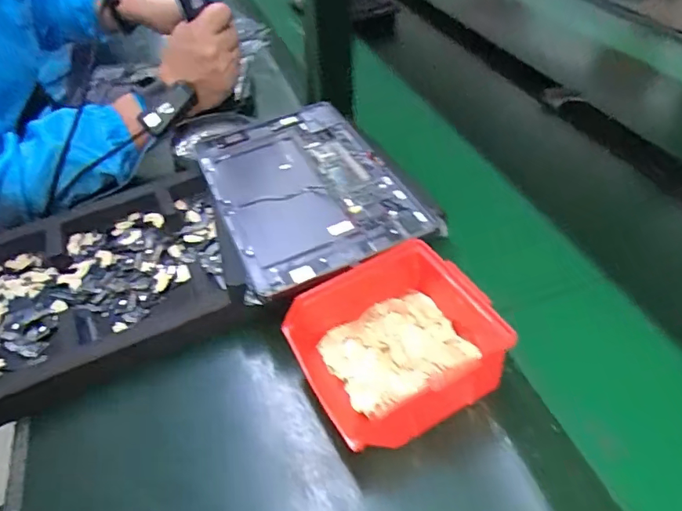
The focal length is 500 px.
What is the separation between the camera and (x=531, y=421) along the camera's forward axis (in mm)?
365

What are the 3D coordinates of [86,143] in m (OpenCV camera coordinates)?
(-0.286, -0.126, 0.564)

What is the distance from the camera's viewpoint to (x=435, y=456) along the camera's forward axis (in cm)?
36.1

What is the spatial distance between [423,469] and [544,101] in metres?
0.591

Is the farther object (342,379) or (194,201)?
(194,201)

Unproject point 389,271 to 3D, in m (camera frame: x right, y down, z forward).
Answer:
(0.040, 0.013, 0.417)

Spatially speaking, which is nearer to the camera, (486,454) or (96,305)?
(486,454)

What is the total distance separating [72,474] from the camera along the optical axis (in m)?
0.382

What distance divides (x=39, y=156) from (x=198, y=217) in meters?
0.192

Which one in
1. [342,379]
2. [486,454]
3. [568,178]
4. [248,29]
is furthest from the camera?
[248,29]

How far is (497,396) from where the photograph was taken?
1.238ft

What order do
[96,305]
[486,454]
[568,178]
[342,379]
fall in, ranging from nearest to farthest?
1. [486,454]
2. [342,379]
3. [96,305]
4. [568,178]

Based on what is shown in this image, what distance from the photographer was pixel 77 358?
0.417m

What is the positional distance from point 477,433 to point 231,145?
1.269 ft

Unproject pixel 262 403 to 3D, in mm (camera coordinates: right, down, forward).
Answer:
(-62, 116, 394)

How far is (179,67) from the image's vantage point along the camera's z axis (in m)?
0.601

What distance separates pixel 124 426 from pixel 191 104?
14.83 inches

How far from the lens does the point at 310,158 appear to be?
0.532 m

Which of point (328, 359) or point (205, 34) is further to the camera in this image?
point (205, 34)

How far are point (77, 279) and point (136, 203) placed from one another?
11.2cm

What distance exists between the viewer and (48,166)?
0.564 metres

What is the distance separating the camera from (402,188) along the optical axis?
1.607ft

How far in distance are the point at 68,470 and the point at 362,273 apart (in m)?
0.271
